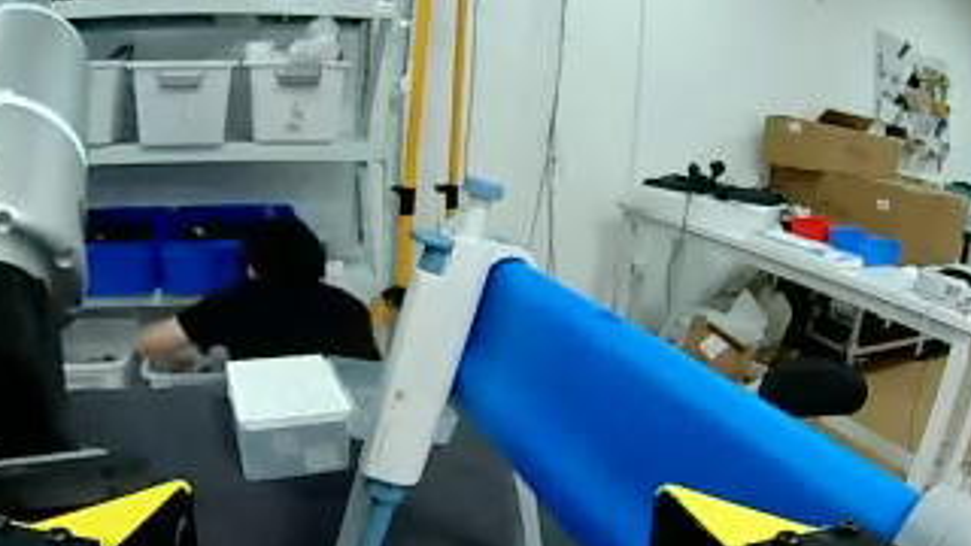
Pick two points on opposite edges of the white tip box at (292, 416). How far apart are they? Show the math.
Real size ≈ 10.3 cm
Edge pixels: (234, 422), (349, 412)
Size in the image = √((349 - 234)² + (422 - 412)²) = 115 px
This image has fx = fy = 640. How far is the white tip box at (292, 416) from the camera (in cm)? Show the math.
Depth = focal length · real size / size in the image = 640 · 10.3 / 115 = 57.3 cm
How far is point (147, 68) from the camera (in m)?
1.496
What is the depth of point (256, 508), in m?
0.505
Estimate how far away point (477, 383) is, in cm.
27.0
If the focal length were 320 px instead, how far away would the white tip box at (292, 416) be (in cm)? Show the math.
Depth = focal length · real size / size in the image = 320 · 10.3 / 115 = 28.7 cm
